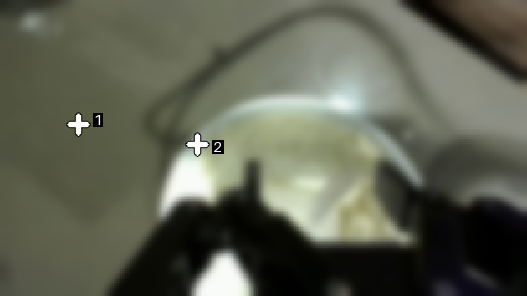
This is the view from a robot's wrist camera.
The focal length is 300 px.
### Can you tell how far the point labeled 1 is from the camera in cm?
Approx. 28.2 centimetres.

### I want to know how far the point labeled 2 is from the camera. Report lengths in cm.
Approx. 19.0 centimetres.

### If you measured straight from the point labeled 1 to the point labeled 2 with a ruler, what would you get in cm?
Approx. 16.2 centimetres.

